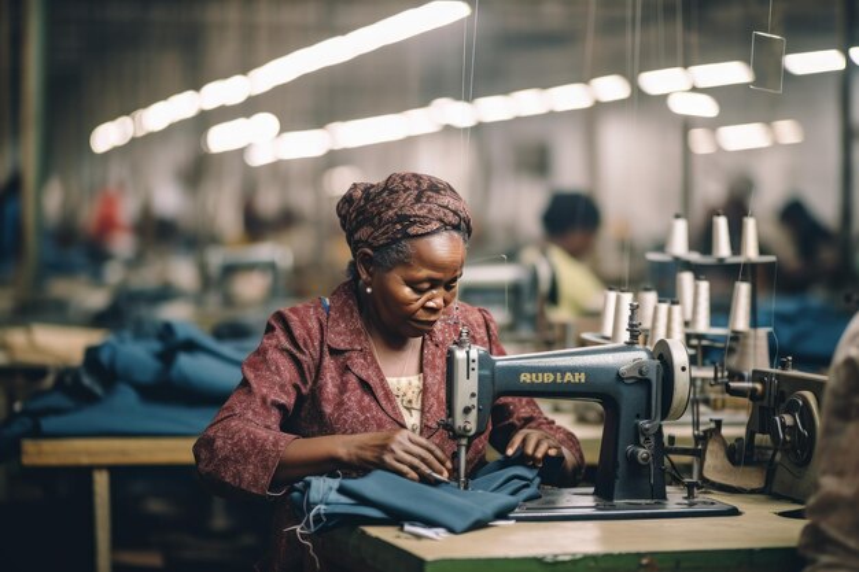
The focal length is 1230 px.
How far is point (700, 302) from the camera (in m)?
3.025
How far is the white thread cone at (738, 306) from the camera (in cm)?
296.9
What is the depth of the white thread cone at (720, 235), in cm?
305.9
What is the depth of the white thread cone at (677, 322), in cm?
290.6
